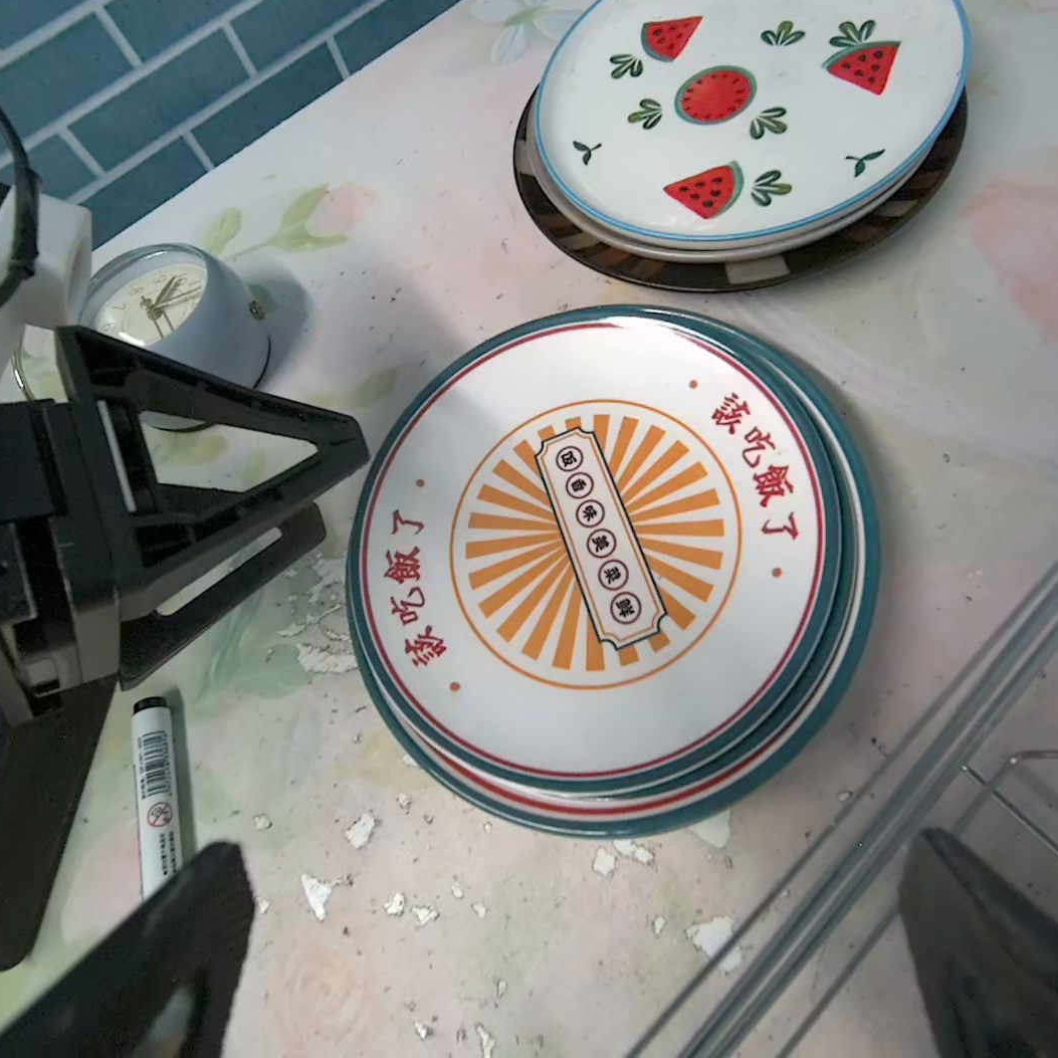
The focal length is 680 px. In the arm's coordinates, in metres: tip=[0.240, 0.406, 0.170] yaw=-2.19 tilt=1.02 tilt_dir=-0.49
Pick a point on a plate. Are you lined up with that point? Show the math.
Plate: at (766, 67)
Where the gripper would land if it went straight down: (651, 897)
Offset right in the image ≈ 0.088 m
Offset up in the image ≈ 0.348 m
Image right, in the arm's axes = (cos(yaw), sin(yaw)) = (cos(-2.19), sin(-2.19)) = (-0.580, -0.814)
Image up, in the arm's axes = (-sin(yaw), cos(yaw)) = (0.814, -0.580)
Move = offset right × image right + offset up × image up = 0.088 × (-0.580, -0.814) + 0.348 × (0.814, -0.580) = (0.232, -0.273) m
Goal = tip + move = (0.240, 0.406) + (0.232, -0.273) = (0.472, 0.133) m
Length of the move = √(0.232² + (-0.273)²) = 0.358 m
Lined up (within 0.02 m)? 0.358 ≥ 0.02, so no
